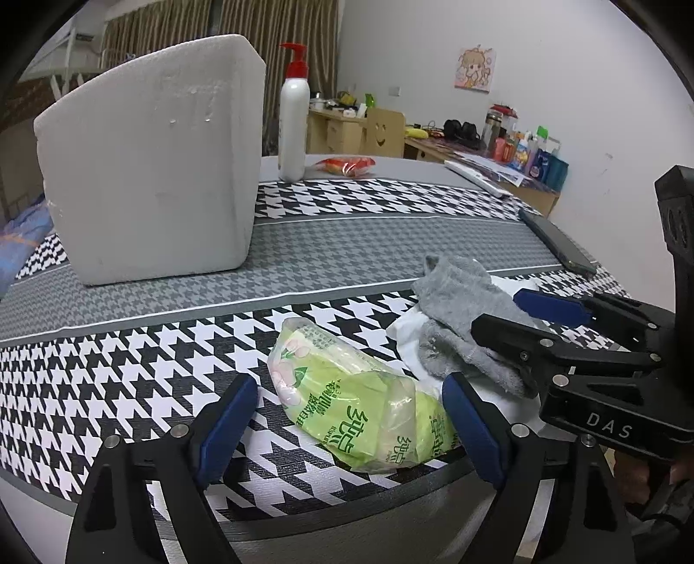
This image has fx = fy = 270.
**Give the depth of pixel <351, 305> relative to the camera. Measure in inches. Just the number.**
6.7

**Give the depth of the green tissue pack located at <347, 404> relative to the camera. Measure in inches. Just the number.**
3.9

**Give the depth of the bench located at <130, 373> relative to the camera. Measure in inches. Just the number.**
4.3

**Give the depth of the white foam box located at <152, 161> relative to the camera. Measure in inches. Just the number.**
4.3

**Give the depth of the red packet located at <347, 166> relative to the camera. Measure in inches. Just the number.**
14.0

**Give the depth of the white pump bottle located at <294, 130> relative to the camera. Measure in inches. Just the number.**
11.1

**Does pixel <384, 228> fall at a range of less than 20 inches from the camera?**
yes

